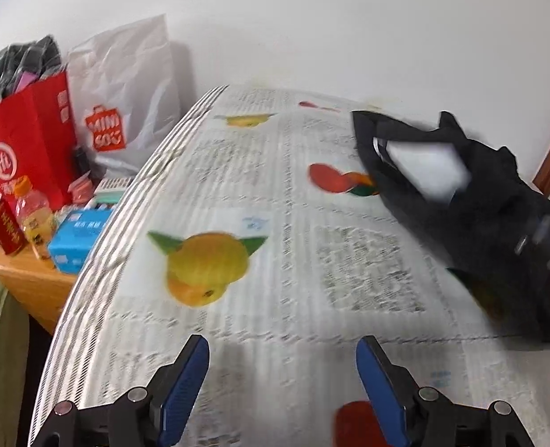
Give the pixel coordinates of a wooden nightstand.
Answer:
(29, 281)

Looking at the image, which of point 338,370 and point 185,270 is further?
point 185,270

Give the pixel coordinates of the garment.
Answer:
(456, 209)

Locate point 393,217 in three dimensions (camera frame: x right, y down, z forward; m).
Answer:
(0.110, -0.008, 0.238)

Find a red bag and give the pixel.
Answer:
(20,152)

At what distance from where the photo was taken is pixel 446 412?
52mm

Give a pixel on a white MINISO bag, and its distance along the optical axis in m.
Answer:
(123, 103), 0.402 m

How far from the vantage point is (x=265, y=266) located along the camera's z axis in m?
0.176

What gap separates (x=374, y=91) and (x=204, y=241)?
0.511 meters

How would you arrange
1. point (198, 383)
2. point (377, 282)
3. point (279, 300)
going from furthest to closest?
point (377, 282)
point (279, 300)
point (198, 383)

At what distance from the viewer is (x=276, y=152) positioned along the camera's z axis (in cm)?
29.4

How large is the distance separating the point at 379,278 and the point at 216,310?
11.3cm

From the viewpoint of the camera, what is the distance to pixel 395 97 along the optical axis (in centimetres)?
51.1

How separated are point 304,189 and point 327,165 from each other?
62 mm

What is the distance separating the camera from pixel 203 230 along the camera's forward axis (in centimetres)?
19.3

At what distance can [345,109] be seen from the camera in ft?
1.548

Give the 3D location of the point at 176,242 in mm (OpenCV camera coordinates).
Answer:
(-68, 12, 180)

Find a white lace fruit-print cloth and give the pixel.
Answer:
[287,236]

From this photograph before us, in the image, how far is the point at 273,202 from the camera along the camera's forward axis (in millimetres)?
226

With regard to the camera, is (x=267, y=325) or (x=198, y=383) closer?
(x=198, y=383)

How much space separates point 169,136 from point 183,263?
0.208m

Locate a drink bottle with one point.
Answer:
(34, 218)

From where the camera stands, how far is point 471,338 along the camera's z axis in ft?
0.484
